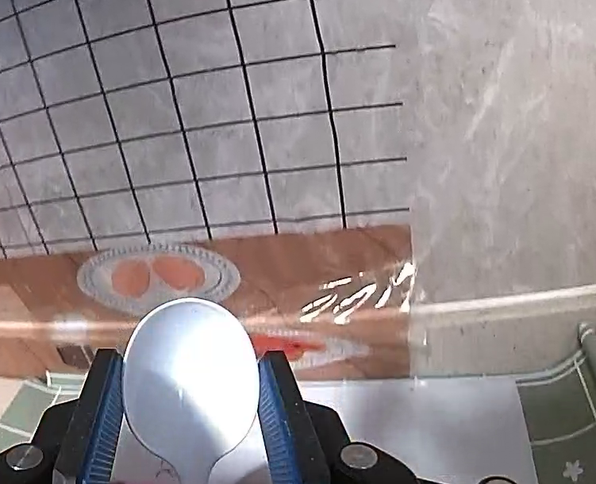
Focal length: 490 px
The depth of the point at (x=490, y=341) is 303 mm.
The point at (x=431, y=335) appears at a camera distance of 305 mm.
As the crow flies, the point at (x=431, y=335) to the point at (x=432, y=378) is 37 mm.
Seen from the camera, the point at (x=528, y=171) lies at a depth of 257 mm.
Along the camera's viewing axis, the point at (x=501, y=270) is 291 mm out.
The distance of the point at (x=528, y=171) from the point at (x=175, y=70) is about 204 mm.
